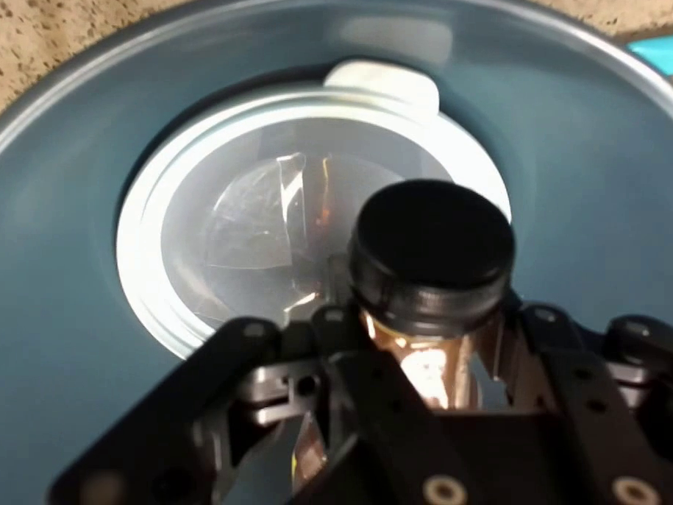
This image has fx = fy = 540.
> Exceeds 8 cm in width: the black cap at 430,263?
No
> Camera-to-black cap at 430,263 range?
12.8 cm
